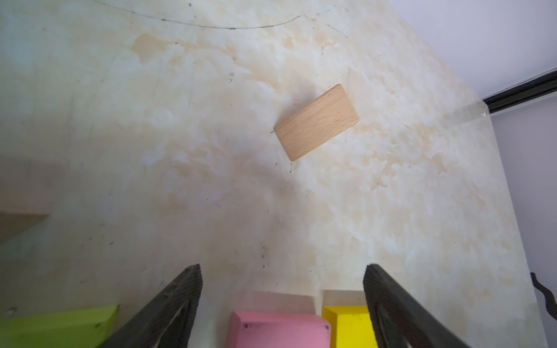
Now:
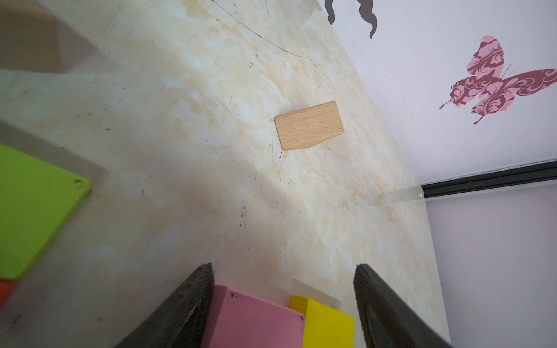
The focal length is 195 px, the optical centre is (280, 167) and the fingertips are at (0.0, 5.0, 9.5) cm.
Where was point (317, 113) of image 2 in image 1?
[321, 106]
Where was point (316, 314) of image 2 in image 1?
[350, 325]
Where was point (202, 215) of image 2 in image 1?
[223, 276]
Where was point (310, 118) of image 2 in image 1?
[315, 116]
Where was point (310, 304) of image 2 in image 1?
[340, 318]
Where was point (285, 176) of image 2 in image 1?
[301, 190]
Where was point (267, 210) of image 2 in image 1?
[289, 236]
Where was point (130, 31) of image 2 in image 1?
[92, 125]
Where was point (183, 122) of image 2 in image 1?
[177, 193]
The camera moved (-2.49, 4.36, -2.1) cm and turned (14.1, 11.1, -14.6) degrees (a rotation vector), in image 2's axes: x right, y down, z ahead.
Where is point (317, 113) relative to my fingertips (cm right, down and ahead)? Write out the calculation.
In image 1: (321, 106)
Lens distortion: small
Corrected for the turn = (321, 106) rotated by (-14.1, -11.1, 14.6) degrees = (289, 163)
Parallax in y = 163 - 113 = 50 px
Pixels from centre = 163 - 167 = -4 px
Depth = (focal length · move down - pixels from centre · move ahead) / parallax = (195 · 4.36 - (-4) · (-2.1)) / 50 = (850.2 - 8.4) / 50 = 841.8 / 50 = 16.8 cm
Right of the camera ≈ 3.2 cm
Down from the camera ≈ -4.4 cm
Offset = (right, down, depth) - fingertips = (3.2, -4.4, 16.8) - (0.0, 5.0, 9.5) = (3.2, -9.4, 7.3) cm
Between the fingers? no
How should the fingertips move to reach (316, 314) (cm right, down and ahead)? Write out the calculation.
In image 1: (350, 325)
Lens distortion: small
Corrected for the turn = (350, 325) rotated by (-14.1, -11.1, 14.6) degrees = (265, 430)
Parallax in y = 430 - 314 = 116 px
Pixels from centre = 430 - 167 = 263 px
Depth = (focal length · move down - pixels from centre · move ahead) / parallax = (195 · 4.36 - 263 · (-2.1)) / 116 = (850.2 - (-552.3)) / 116 = 1402.5 / 116 = 12.1 cm
Right of the camera ≈ 2.3 cm
Down from the camera ≈ 8.6 cm
Offset = (right, down, depth) - fingertips = (2.3, 8.6, 12.1) - (0.0, 5.0, 9.5) = (2.3, 3.6, 2.6) cm
Between the fingers? no
